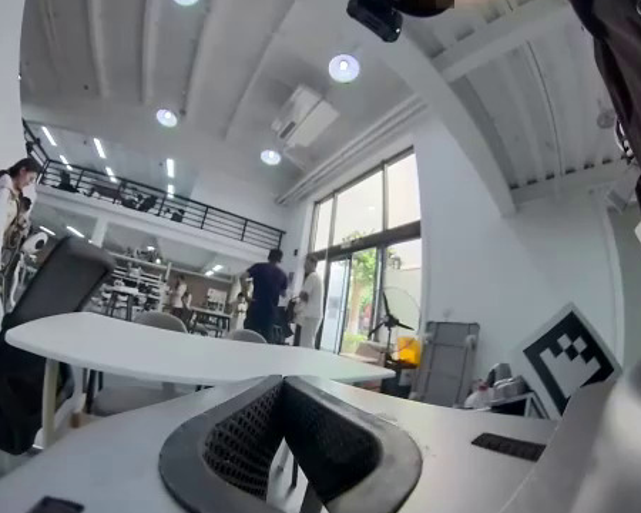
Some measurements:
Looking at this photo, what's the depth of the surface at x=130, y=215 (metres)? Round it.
The depth is 4.0 m.
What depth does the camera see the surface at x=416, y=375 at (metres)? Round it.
Roughly 2.4 m.
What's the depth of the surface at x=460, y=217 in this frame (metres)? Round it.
Estimated at 2.8 m.
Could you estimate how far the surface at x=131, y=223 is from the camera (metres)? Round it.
The camera is 4.1 m from the surface at x=131, y=223.
